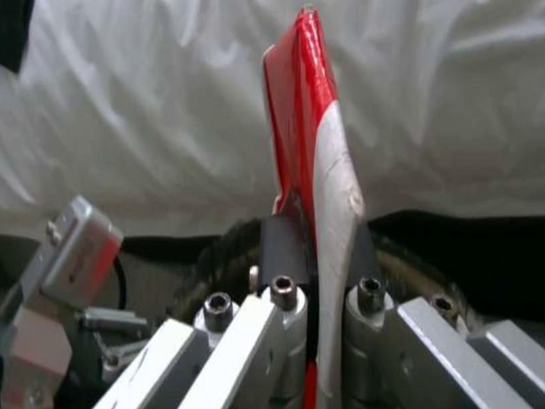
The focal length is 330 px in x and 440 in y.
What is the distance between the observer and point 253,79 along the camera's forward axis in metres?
0.35

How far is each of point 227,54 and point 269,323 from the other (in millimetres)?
311

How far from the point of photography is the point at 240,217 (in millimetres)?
401

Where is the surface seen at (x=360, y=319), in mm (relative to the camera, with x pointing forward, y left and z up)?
(92, -25, -24)

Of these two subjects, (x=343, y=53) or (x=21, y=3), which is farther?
(x=21, y=3)

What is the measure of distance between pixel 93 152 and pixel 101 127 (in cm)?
3.3

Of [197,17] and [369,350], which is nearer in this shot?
[369,350]

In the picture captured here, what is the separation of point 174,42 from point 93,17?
4.88 inches

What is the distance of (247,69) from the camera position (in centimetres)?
35.1

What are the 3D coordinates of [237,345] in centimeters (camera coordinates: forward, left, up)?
(7.5, 0.8, -2.4)

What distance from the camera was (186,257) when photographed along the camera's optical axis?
471 millimetres

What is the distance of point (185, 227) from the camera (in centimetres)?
42.7

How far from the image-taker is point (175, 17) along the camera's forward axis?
1.221 feet

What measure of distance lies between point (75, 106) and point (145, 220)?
0.494 ft

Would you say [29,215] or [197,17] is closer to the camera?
[197,17]

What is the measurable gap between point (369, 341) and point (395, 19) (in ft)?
0.86

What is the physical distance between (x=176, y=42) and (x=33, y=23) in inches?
8.52

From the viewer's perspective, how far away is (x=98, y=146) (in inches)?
17.58

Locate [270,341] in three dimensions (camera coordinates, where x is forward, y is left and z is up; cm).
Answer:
(8.4, 0.1, -2.6)

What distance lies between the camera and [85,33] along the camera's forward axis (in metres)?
0.42

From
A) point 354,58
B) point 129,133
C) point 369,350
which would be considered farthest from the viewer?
point 129,133

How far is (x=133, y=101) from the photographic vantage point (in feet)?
1.35

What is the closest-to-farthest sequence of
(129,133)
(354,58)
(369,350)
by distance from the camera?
(369,350), (354,58), (129,133)
